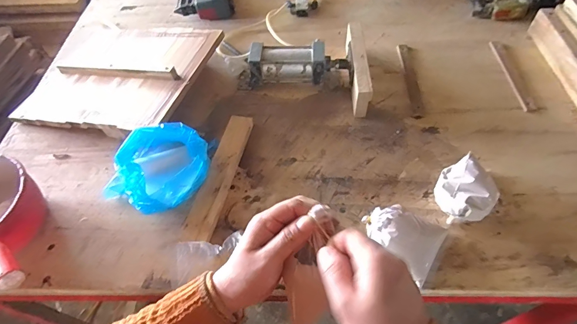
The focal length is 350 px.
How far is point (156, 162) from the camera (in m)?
0.62
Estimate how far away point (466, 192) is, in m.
0.60
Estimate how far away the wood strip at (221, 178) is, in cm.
69.8
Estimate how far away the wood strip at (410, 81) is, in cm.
85.2
